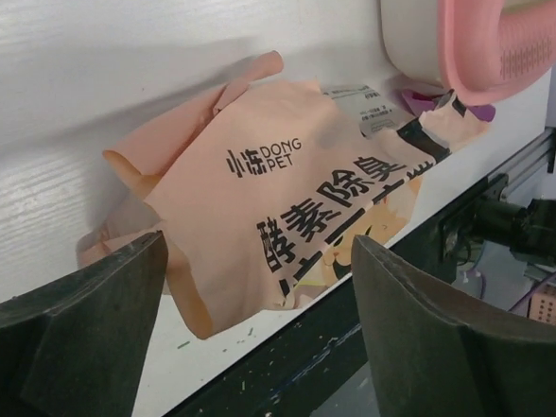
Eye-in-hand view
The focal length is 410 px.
Input: Along the gripper's pointing direction, would the bag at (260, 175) lie beyond a 9cm advance? Answer yes or no.
Output: No.
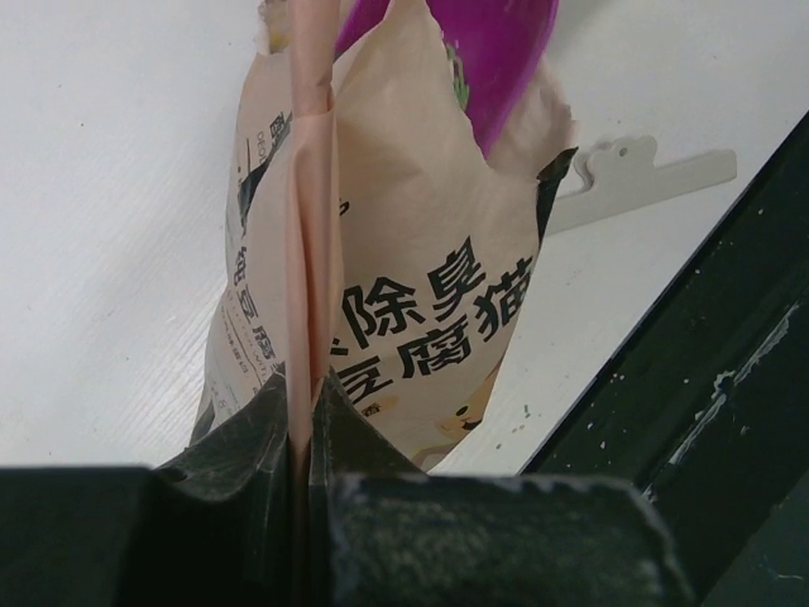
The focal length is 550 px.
Input: Along the gripper's pointing direction, would the tan paper bag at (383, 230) lie beyond a 1cm advance? Answer yes or no.
Output: Yes.
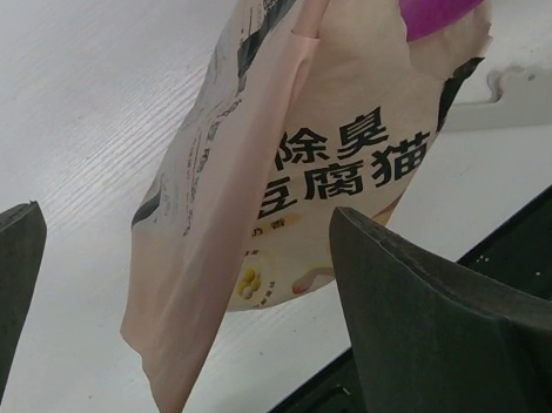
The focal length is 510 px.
Input: Along the gripper's pointing direction, would the bag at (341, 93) lie beyond a 10cm advance? Answer yes or no.
Output: No.
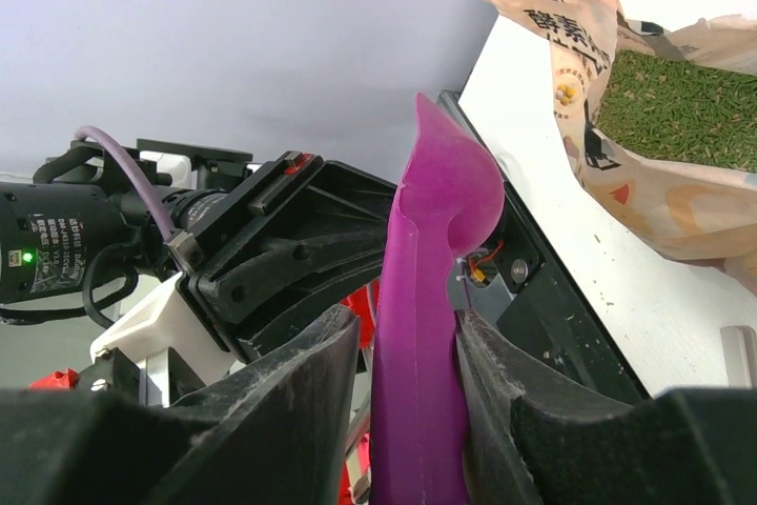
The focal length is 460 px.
Input: Along the gripper's pointing direction, would the bag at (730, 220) lie beyond a 13cm advance? Answer yes or no.
Output: No.
